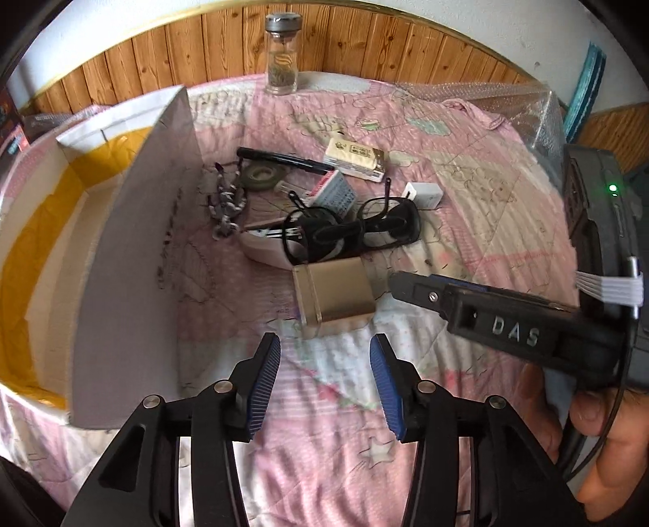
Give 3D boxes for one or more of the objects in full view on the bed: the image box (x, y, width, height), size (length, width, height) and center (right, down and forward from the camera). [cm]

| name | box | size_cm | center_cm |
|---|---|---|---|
| small brown cardboard box | [292, 257, 83, 81] | [5.1, 4.7, 4.5] | [0.5, 3.1, 18.8] |

